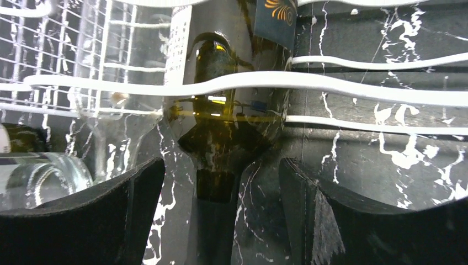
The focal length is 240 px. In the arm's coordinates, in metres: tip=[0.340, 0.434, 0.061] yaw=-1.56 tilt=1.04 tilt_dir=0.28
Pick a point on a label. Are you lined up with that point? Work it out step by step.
Label: at (281, 21)
Where the gripper would land, going straight down: (221, 163)
Offset right in the image ≈ 0.045 m
Offset up in the image ≈ 0.072 m
Image right, in the arm's axes = (cos(yaw), sin(yaw)) = (cos(-1.56), sin(-1.56)) = (0.011, -1.000)
Image up, in the arm's axes = (-sin(yaw), cos(yaw)) = (1.000, 0.011)
Move = offset right · image right + offset up · image up = 0.045 · (0.011, -1.000) + 0.072 · (1.000, 0.011) = (0.072, -0.044) m
New position = tip + move = (0.340, 0.434) + (0.072, -0.044) = (0.412, 0.390) m
Distance to move = √(0.072² + (-0.044)²) = 0.084 m
Lined up (within 0.02 m)? 0.084 ≥ 0.02, so no
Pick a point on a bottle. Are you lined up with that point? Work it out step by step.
Bottle: at (231, 38)
Where the gripper would land, going straight down: (221, 163)
Offset right in the image ≈ 0.025 m
Offset up in the image ≈ 0.059 m
Image right, in the arm's axes = (cos(yaw), sin(yaw)) = (cos(-1.56), sin(-1.56)) = (0.011, -1.000)
Image up, in the arm's axes = (-sin(yaw), cos(yaw)) = (1.000, 0.011)
Move = offset right · image right + offset up · image up = 0.025 · (0.011, -1.000) + 0.059 · (1.000, 0.011) = (0.059, -0.024) m
New position = tip + move = (0.340, 0.434) + (0.059, -0.024) = (0.399, 0.410) m
Distance to move = √(0.059² + (-0.024)²) = 0.064 m
Lined up (within 0.02 m)? 0.064 ≥ 0.02, so no
